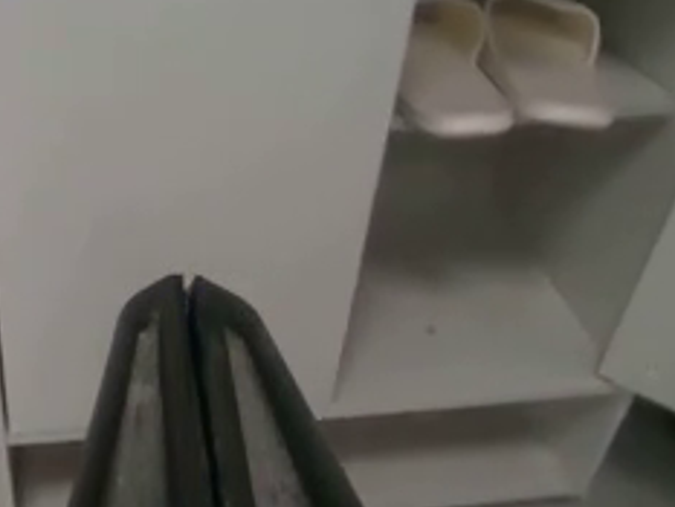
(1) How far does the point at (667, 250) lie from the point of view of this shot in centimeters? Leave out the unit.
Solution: 66.7
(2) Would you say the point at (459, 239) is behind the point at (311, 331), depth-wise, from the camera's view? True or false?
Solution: True
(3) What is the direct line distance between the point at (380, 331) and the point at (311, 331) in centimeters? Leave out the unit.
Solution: 14.5
